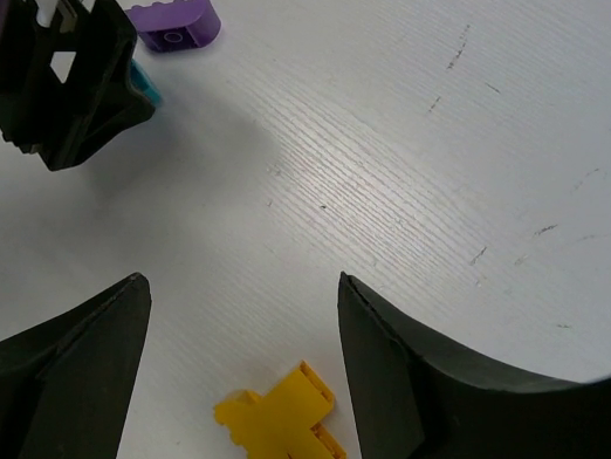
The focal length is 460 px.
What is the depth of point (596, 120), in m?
0.288
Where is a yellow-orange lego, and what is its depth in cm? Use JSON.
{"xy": [281, 432], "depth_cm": 27.3}
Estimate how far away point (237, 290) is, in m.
0.320
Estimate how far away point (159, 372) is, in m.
0.325
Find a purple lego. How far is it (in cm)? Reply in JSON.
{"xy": [180, 25], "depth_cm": 31.4}
